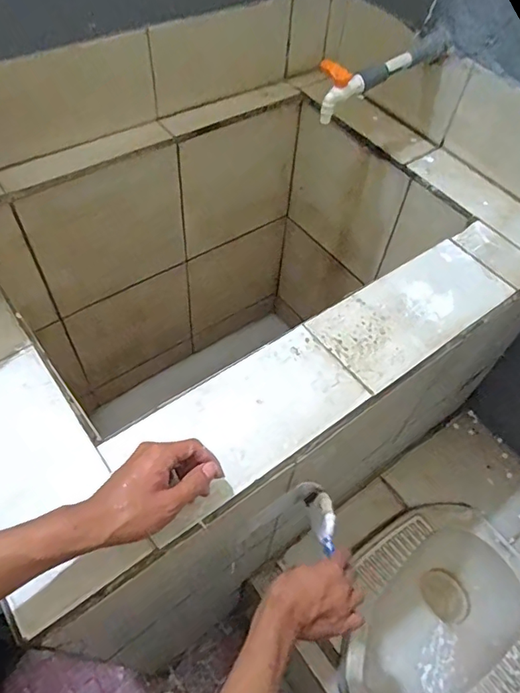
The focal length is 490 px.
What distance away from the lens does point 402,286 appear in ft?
2.36

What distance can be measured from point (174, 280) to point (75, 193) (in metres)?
0.36

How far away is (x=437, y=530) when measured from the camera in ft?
3.37

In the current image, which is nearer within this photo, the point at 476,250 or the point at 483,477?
the point at 476,250

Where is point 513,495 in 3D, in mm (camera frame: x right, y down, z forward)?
(566, 333, 1100)

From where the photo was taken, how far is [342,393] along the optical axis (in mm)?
612

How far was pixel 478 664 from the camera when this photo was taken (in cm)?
93.8

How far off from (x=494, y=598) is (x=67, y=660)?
3.214ft

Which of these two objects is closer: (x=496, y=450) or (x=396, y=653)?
(x=396, y=653)

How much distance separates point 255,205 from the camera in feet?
3.86

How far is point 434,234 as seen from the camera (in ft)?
2.88

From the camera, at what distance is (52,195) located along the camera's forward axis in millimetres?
838

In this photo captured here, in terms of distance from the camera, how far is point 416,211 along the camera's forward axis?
90.6 centimetres

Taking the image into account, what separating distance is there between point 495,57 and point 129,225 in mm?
709

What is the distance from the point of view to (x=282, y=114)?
39.92 inches

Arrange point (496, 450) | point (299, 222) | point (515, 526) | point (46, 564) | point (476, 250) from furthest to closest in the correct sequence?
point (299, 222), point (496, 450), point (515, 526), point (476, 250), point (46, 564)

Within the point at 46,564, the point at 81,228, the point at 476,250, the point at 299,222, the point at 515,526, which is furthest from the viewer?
the point at 299,222

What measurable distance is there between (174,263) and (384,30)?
2.207 feet

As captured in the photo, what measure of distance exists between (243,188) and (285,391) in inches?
25.88

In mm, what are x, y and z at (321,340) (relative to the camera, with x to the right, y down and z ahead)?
(81, -8, 654)

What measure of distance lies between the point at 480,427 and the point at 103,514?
3.421ft

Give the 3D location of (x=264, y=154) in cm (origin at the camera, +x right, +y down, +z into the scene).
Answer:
(1.1, -41.9, 107.2)

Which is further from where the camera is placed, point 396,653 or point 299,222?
point 299,222
